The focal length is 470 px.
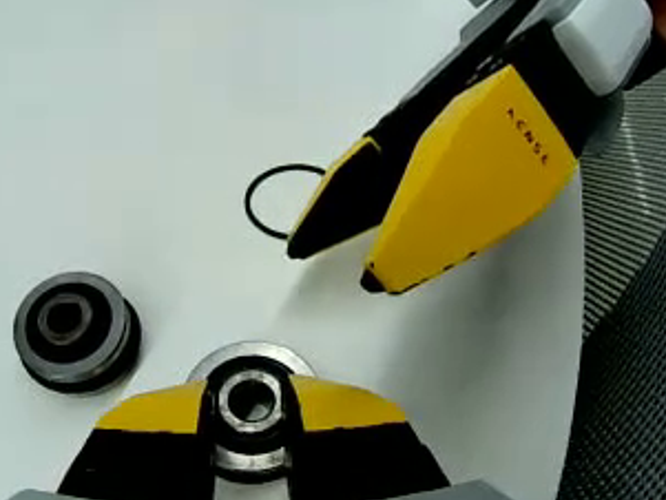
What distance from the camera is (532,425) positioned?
150 millimetres

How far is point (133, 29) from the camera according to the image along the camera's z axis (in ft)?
0.953

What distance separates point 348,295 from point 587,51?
0.119 meters

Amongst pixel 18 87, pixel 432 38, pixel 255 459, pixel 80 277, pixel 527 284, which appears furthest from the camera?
pixel 432 38

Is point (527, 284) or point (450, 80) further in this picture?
point (527, 284)

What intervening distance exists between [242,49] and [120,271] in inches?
7.05

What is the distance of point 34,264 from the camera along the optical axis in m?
0.166

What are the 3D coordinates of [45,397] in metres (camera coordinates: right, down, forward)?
(-0.095, 0.056, 0.135)

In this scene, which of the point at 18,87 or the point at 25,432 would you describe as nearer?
the point at 25,432

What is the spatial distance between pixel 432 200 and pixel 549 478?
0.119 m

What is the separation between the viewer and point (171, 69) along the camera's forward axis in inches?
10.17

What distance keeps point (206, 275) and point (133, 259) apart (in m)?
0.031

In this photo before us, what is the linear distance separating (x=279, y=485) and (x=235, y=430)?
0.089ft

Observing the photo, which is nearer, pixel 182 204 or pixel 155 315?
pixel 155 315

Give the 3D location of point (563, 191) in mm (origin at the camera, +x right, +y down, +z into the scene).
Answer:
(122, -25, 224)

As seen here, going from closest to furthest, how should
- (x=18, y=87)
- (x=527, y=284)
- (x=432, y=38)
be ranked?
(x=527, y=284) → (x=18, y=87) → (x=432, y=38)

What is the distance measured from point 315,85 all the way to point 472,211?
0.195 meters

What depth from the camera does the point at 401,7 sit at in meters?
0.339

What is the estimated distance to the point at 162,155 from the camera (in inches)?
8.34

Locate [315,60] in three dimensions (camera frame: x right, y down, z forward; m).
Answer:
(-0.009, -0.117, 0.276)

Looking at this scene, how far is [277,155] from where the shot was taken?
219 mm

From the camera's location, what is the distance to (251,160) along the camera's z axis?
0.709ft

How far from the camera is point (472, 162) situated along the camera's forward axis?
8.7 cm
